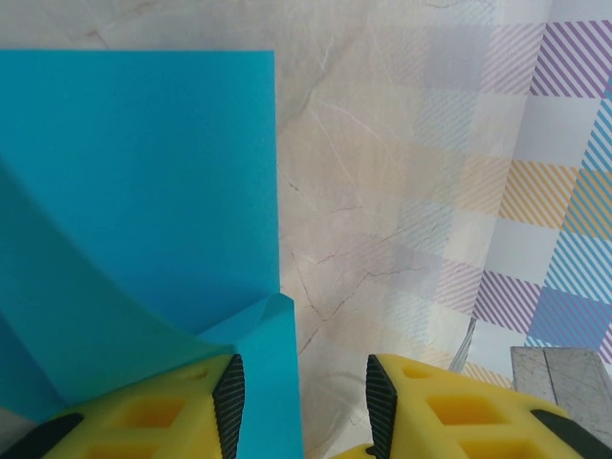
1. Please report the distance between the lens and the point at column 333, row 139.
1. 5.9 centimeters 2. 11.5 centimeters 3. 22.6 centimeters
2.
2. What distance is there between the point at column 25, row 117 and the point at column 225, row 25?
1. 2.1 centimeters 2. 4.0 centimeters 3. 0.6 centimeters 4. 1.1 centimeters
2.
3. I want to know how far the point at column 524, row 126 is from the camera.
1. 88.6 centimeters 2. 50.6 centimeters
2.
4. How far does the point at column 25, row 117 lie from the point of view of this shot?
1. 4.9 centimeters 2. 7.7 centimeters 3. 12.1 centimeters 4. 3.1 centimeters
1.
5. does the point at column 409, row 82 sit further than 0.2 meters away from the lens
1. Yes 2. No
2.
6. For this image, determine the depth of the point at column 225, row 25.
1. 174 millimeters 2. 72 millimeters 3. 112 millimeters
2.
